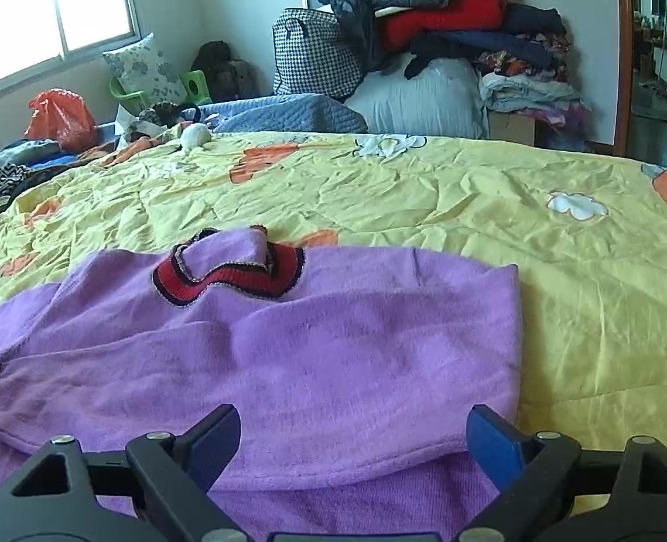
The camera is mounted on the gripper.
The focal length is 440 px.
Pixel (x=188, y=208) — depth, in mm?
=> 523
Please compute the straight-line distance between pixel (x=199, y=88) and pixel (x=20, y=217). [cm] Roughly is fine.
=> 209
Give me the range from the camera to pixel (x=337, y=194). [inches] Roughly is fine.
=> 19
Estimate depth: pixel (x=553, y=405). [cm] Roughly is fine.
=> 20
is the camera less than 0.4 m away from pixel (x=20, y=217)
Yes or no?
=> No.
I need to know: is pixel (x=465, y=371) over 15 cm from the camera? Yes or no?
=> Yes.
